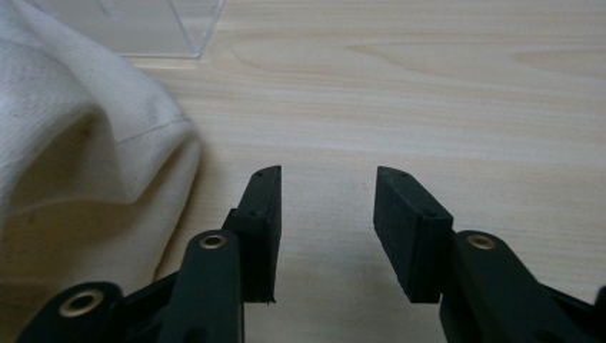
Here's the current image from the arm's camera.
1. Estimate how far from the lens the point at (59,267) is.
106 mm
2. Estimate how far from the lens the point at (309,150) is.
144 mm
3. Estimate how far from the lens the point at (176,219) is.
127 mm
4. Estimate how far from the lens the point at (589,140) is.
136 mm
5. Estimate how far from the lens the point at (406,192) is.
82 mm
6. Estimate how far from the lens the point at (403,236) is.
78 mm
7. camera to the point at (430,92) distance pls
156 mm
